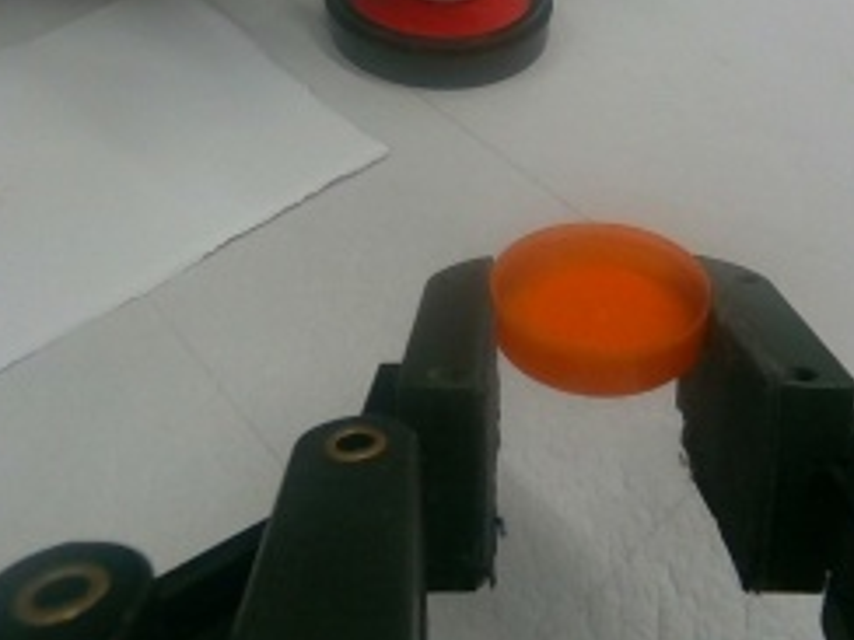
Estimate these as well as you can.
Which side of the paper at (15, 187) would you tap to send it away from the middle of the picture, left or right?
right
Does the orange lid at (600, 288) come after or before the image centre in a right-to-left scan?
before
